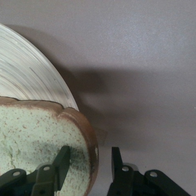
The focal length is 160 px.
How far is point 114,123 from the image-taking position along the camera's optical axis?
20.8 centimetres

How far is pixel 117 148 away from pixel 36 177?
74 mm

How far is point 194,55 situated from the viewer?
0.176 metres

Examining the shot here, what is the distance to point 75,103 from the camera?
0.534 feet

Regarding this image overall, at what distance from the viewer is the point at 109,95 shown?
0.655 feet

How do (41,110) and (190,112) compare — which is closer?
(41,110)

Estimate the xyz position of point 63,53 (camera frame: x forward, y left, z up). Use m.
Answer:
(0.195, 0.043, 0.055)

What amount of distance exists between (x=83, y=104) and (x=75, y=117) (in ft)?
0.202

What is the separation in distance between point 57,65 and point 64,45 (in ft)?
0.086

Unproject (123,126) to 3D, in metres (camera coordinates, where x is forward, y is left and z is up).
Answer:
(0.207, -0.034, -0.038)

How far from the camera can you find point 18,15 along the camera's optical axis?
19.1 cm

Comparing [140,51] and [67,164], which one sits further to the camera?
[140,51]

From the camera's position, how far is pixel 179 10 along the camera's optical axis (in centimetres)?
16.7

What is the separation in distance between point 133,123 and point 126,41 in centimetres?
10.3

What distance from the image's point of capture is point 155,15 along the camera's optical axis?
17.2 centimetres

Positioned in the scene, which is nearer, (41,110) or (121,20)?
(41,110)

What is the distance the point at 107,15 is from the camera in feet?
0.585
